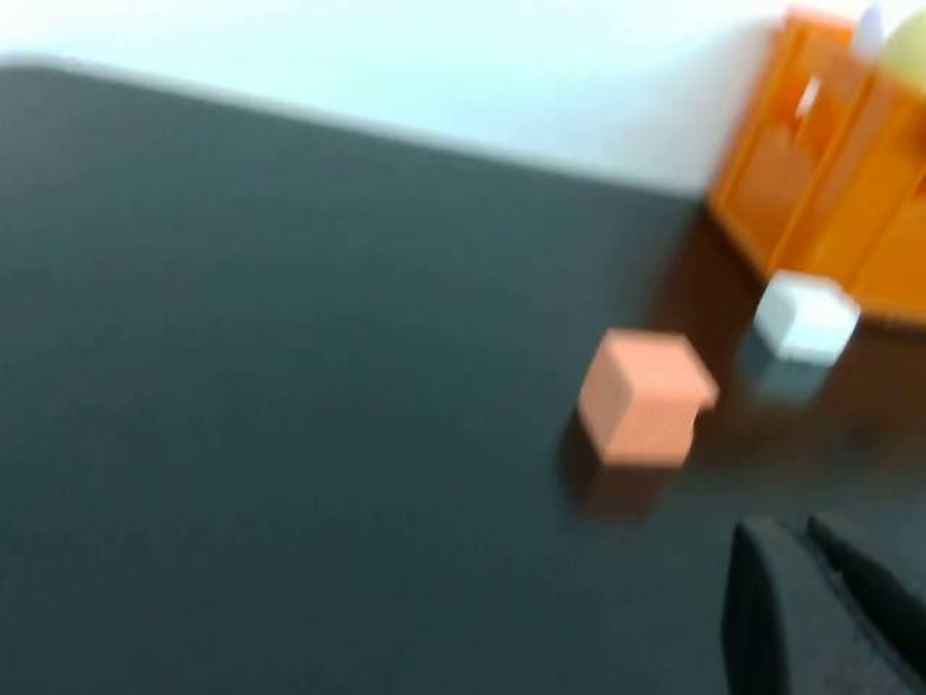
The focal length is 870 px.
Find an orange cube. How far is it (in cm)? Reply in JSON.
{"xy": [643, 396], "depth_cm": 33.3}
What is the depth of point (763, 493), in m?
0.361
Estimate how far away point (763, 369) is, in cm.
44.5
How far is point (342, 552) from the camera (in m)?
0.279
